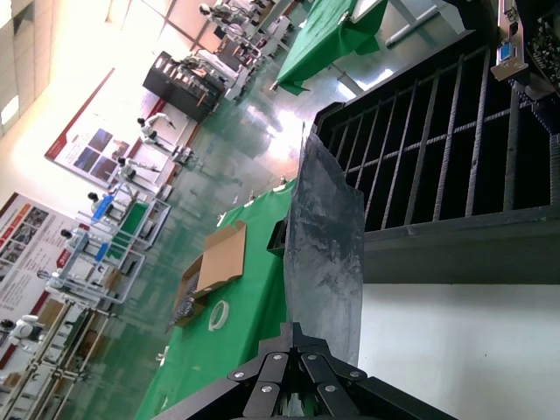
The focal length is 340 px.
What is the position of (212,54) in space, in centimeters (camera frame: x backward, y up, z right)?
(-613.2, 275.9, -117.5)

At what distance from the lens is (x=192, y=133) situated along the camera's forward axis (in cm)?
803.0

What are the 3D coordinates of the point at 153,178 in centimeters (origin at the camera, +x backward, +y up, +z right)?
(-730.6, 62.8, -264.5)

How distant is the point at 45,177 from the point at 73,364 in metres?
3.64

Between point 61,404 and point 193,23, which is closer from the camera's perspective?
point 61,404

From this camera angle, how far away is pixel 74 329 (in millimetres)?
5452

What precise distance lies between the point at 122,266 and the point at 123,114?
342.9 cm

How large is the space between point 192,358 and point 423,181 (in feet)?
3.02

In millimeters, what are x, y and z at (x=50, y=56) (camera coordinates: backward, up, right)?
(-6711, 3006, -4497)

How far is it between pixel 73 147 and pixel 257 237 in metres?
7.34

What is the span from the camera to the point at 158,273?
17.228 feet

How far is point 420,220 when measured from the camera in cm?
43.6

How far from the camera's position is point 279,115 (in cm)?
423.0

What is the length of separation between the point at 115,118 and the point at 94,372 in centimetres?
503.6

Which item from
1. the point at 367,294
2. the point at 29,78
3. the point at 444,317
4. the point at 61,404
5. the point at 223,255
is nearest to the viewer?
the point at 444,317

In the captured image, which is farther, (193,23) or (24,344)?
(193,23)

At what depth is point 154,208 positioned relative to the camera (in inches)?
265.52

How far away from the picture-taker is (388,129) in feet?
1.79

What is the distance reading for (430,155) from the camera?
468 millimetres

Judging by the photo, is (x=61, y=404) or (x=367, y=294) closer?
(x=367, y=294)

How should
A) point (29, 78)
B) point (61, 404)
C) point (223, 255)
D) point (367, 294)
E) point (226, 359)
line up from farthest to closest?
point (29, 78) → point (61, 404) → point (223, 255) → point (226, 359) → point (367, 294)

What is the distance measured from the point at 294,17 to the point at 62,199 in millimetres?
5527

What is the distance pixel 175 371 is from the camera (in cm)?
111.9
